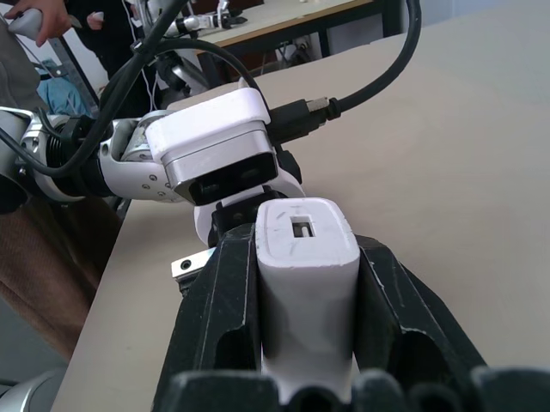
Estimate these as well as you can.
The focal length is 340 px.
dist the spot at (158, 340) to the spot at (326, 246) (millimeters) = 163
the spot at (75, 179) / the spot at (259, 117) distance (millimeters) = 189
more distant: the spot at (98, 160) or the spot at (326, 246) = spot at (98, 160)
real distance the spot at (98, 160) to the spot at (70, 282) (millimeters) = 743
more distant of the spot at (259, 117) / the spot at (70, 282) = spot at (70, 282)
